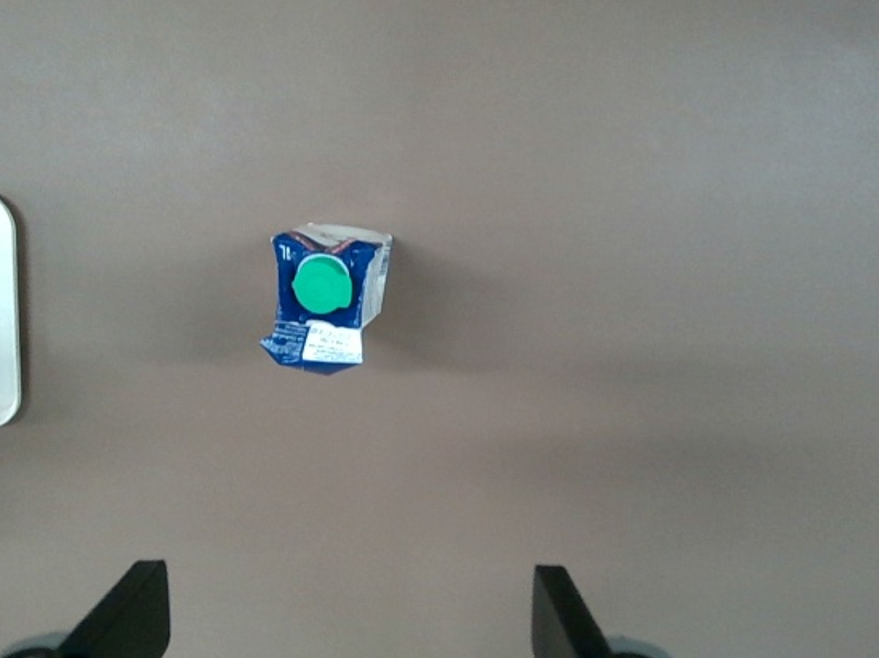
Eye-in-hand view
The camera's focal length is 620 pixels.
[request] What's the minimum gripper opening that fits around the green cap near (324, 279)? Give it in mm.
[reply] Around 34 millimeters
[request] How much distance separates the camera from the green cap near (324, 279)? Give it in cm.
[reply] Around 36.1 centimeters
